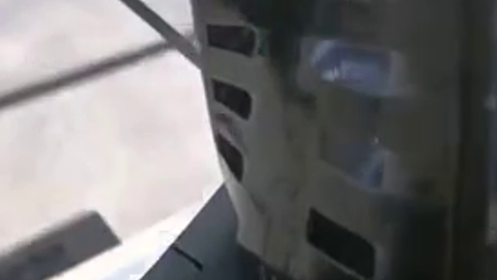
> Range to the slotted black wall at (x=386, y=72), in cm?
Close to 5.5 cm.
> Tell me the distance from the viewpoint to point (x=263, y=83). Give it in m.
Point (x=263, y=83) sits about 0.069 m away.
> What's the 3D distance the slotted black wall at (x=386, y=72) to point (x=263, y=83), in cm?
Roughly 1.8 cm.
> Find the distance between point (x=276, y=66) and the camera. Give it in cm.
Somewhere near 6.7 cm.
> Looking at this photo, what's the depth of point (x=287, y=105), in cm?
Approximately 6.6 cm.
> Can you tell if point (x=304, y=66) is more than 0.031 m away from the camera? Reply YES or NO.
YES.
